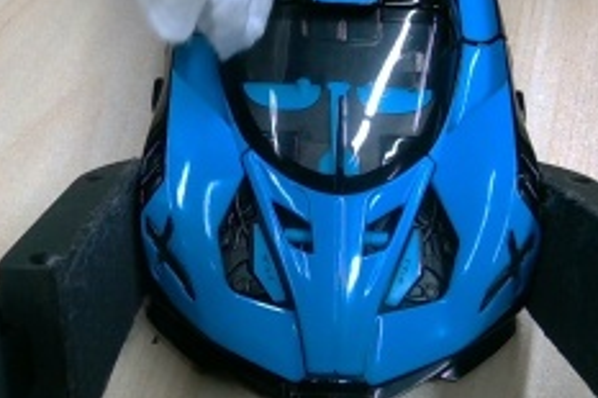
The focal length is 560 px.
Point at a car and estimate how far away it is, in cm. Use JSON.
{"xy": [337, 181], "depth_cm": 8.1}
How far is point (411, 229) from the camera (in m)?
0.079
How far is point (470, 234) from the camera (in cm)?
8.1
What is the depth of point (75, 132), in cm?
12.3
